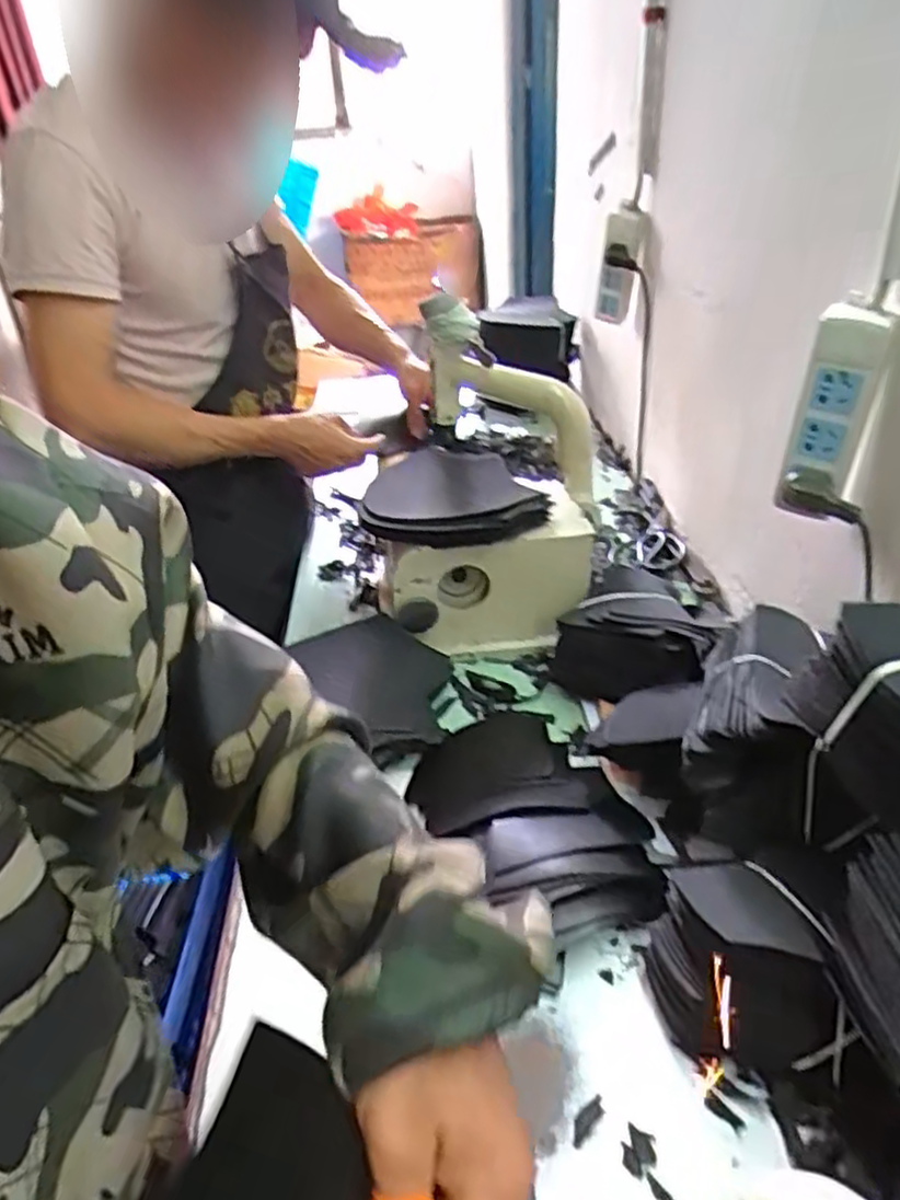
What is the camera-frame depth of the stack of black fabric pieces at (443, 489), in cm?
87.0
